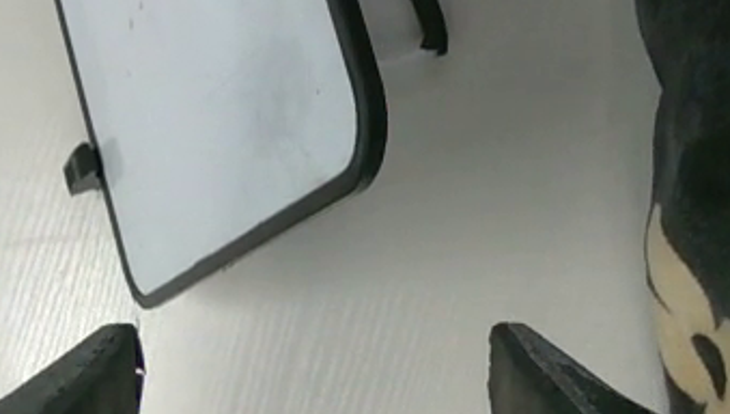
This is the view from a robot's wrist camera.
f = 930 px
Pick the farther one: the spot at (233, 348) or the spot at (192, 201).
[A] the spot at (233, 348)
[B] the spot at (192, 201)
A

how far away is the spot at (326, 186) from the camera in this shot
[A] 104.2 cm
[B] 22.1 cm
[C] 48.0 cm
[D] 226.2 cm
B

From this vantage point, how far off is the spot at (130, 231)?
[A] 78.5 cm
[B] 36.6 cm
B

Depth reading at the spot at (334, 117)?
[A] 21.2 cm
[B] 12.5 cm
A

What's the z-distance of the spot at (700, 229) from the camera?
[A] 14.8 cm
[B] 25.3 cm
B

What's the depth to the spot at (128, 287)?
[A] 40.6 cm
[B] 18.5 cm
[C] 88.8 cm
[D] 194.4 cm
A

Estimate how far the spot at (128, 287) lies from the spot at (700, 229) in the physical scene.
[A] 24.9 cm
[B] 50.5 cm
A

